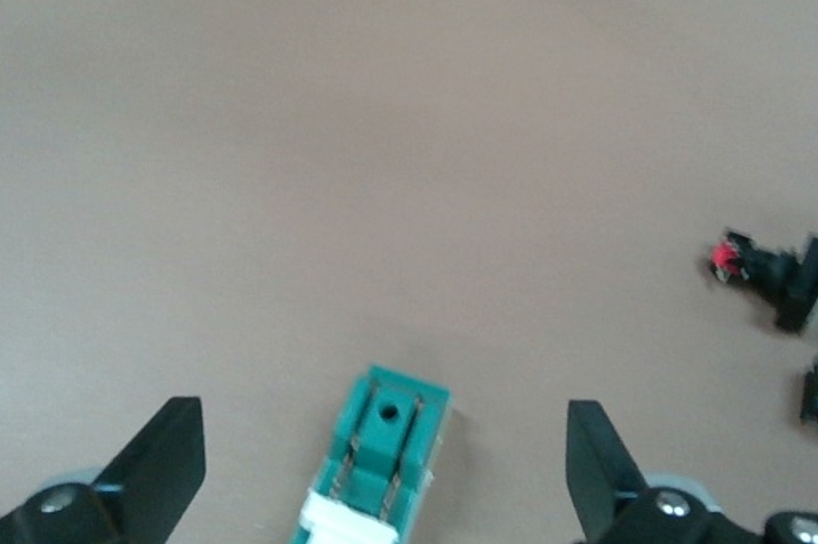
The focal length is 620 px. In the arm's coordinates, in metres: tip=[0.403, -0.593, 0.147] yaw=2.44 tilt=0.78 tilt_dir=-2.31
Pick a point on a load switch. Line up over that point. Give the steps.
Load switch: pixel (371, 476)
Where the gripper would land: (392, 528)
Gap right in the image ≈ -0.009 m
Gap up in the image ≈ 0.022 m
Image right, in the arm's axes = (cos(yaw), sin(yaw)) = (cos(2.44), sin(2.44)) = (-0.764, 0.645)
Image up, in the arm's axes = (-sin(yaw), cos(yaw)) = (-0.645, -0.764)
Move = gap right × image right + gap up × image up = -0.009 × (-0.764, 0.645) + 0.022 × (-0.645, -0.764) = (-0.007, -0.023) m
Target = tip + move = (0.403, -0.593) + (-0.007, -0.023) = (0.396, -0.616) m
Length of the move = √((-0.007)² + (-0.023)²) = 0.024 m
Lined up to begin with (within 0.02 m)? 0.024 ≥ 0.02, so no
